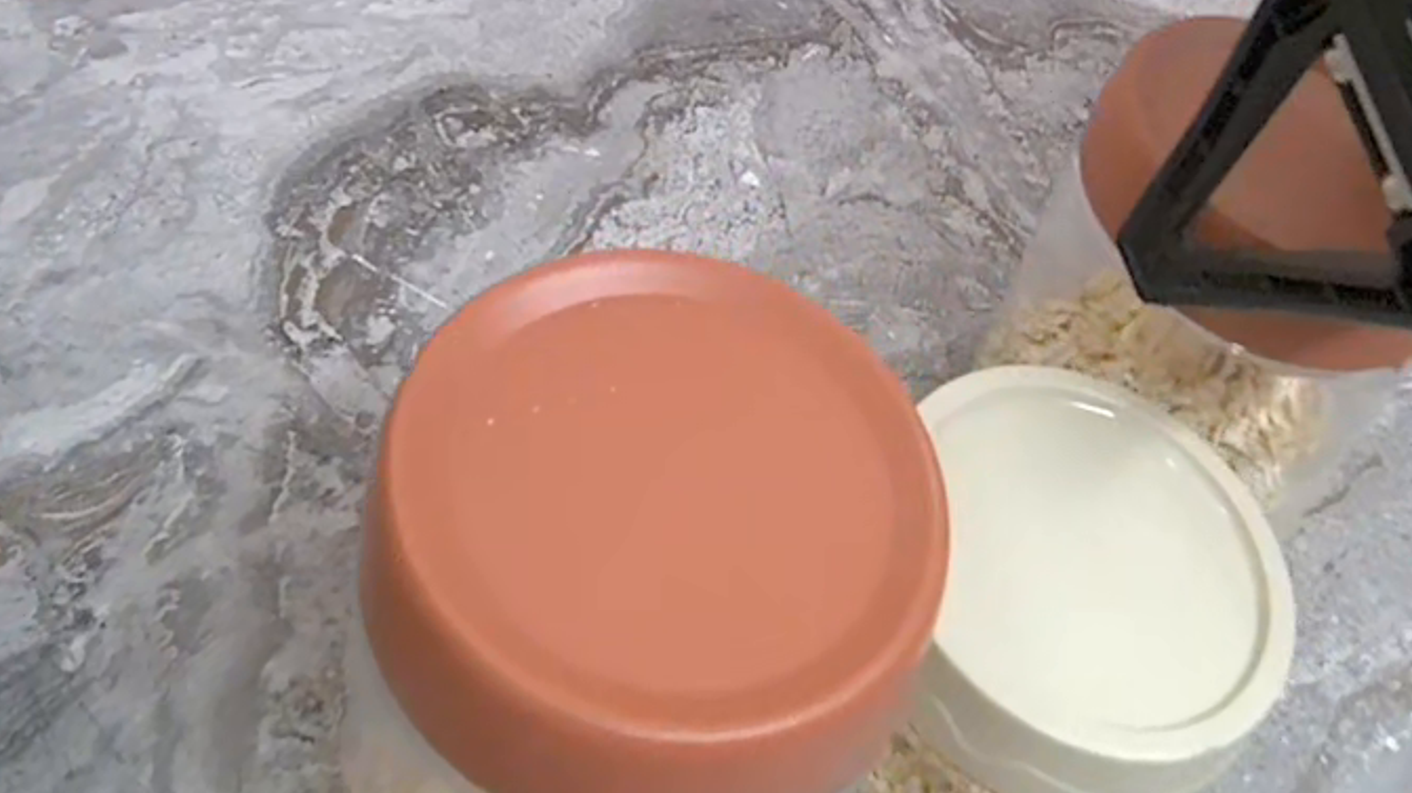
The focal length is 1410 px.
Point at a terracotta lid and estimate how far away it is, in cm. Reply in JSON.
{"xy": [661, 512], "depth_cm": 19.0}
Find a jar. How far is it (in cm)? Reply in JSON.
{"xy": [1110, 617], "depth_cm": 24.4}
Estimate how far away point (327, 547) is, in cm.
29.7
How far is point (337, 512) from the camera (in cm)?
30.3
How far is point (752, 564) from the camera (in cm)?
18.9
